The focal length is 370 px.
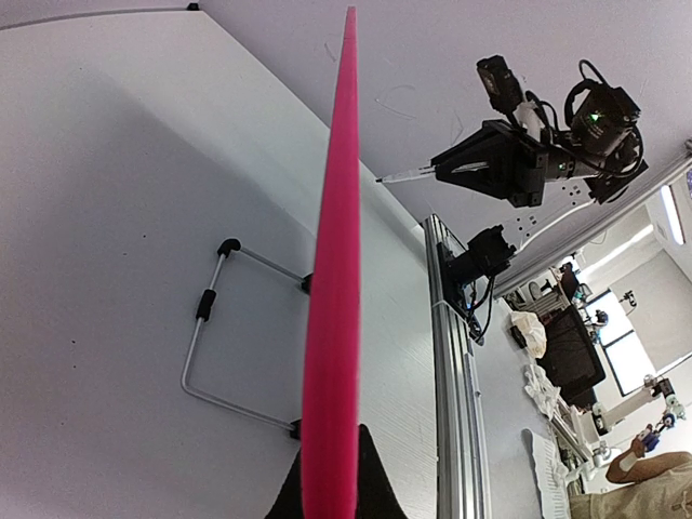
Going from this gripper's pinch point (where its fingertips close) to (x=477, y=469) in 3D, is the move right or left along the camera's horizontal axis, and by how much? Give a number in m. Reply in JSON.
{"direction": "right", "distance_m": 0.195}

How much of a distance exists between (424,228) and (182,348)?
2.322ft

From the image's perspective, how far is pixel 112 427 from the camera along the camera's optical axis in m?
0.178

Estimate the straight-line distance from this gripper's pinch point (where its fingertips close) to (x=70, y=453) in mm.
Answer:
170

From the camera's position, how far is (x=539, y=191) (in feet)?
1.087

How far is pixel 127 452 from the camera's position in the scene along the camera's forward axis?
17.5 centimetres

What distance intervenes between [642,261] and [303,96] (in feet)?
17.488

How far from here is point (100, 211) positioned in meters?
0.252

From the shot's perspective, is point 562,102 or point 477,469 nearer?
point 477,469

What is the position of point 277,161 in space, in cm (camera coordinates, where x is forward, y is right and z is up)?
(50.6, -8.2, 12.9)

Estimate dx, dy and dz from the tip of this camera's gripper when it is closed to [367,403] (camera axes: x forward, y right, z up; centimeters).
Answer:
(27.2, 3.3, -10.5)

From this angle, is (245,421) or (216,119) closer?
(245,421)

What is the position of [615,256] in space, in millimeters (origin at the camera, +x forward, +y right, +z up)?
(4109, 3893, -47)

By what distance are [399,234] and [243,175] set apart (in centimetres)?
36.2

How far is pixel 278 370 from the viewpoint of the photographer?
30.6cm

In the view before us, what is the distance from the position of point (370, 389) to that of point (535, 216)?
47.4cm

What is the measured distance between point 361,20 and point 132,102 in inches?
20.38

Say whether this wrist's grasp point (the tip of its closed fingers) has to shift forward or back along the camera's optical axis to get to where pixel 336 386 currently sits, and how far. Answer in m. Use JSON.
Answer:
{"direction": "back", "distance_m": 0.036}

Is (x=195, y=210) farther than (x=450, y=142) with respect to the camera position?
No

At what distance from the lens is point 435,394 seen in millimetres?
487

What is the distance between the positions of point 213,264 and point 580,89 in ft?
1.356

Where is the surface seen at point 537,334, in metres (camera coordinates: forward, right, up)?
(0.974, 0.605, -0.243)

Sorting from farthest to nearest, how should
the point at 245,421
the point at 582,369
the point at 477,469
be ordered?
1. the point at 582,369
2. the point at 477,469
3. the point at 245,421

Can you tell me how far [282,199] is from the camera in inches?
18.15

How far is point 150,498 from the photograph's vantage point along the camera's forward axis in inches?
6.59

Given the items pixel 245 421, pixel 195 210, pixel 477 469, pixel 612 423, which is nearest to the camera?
pixel 245 421

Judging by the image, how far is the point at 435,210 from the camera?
2.872 feet
